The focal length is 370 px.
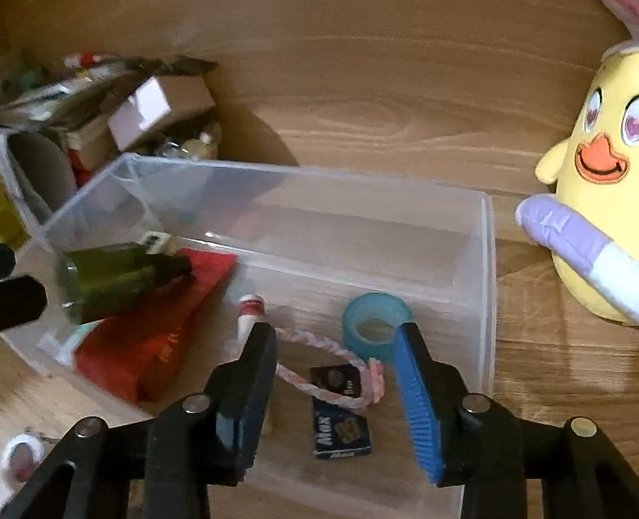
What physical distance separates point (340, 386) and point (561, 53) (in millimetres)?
277

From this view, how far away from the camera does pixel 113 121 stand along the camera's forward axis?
274mm

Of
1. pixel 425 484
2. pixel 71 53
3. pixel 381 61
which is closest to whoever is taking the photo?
pixel 425 484

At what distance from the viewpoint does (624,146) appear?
5.25 inches

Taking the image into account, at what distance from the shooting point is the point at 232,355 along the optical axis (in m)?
0.207

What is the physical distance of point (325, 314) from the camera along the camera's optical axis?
0.226 meters

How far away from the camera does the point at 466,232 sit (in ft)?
0.649

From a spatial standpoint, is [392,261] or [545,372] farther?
[392,261]

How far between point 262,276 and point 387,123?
163 mm

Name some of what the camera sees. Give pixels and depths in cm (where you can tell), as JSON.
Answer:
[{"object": "clear plastic bin", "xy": [485, 265]}, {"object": "small dark box", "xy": [340, 434], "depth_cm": 16.0}, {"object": "teal tape ring", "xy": [375, 321]}, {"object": "dark green bottle", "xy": [118, 277], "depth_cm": 18.6}, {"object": "red packet", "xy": [148, 342], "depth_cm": 18.7}]

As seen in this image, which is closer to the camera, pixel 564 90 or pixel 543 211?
pixel 543 211

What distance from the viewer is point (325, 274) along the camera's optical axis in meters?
0.249

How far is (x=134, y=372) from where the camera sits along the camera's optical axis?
0.168m

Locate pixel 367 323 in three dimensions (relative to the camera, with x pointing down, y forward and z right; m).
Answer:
(0.035, 0.197, 0.026)

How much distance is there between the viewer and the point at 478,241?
17.0 centimetres

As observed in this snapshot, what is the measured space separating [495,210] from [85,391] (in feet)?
1.112

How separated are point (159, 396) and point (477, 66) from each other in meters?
0.310

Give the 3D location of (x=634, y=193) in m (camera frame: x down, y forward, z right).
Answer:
(-0.031, 0.130, 0.155)
